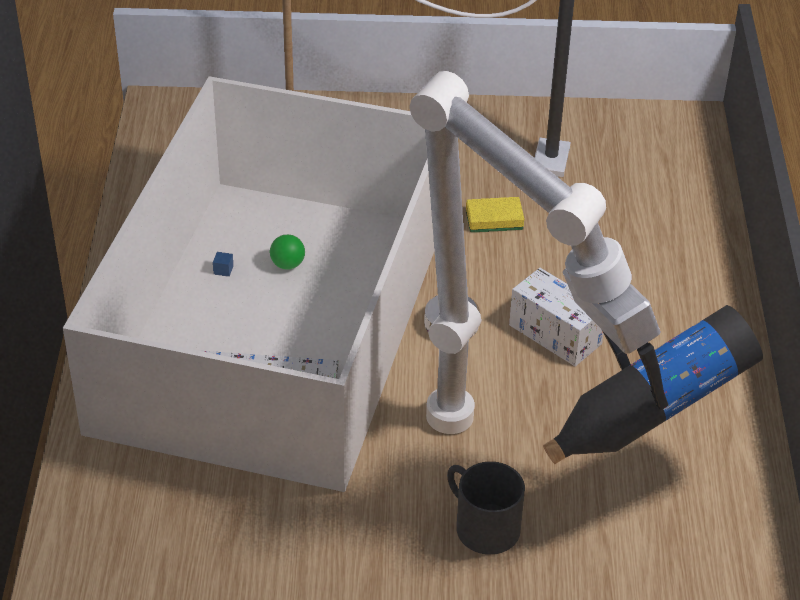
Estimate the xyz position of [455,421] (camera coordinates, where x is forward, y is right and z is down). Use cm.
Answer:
(246.8, 8.1, 17.6)

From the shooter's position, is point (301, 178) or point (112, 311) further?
point (301, 178)

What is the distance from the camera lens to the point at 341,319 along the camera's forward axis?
8.713 ft

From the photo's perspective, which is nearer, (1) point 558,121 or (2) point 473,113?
(2) point 473,113

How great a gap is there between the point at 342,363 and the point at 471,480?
13.47 inches

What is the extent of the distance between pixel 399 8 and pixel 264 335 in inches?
75.84

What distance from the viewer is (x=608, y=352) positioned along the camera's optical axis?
261.8 centimetres

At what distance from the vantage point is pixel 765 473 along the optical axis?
8.027 ft

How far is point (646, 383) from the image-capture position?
7.313 feet

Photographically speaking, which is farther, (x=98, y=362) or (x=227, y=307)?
(x=227, y=307)

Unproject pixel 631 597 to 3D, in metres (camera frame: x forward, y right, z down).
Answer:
(2.285, 0.311, 0.400)

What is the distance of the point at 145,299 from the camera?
8.587ft

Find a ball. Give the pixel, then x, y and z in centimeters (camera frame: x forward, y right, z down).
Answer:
[287,251], at (269.7, -17.9, -7.7)

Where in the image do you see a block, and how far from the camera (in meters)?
(223,264), 2.705 meters

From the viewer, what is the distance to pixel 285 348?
8.555 feet

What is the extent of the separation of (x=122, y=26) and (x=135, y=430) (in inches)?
34.72

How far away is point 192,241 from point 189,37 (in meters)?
0.437

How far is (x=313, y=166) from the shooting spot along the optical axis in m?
2.806

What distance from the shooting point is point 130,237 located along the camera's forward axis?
2.496 metres
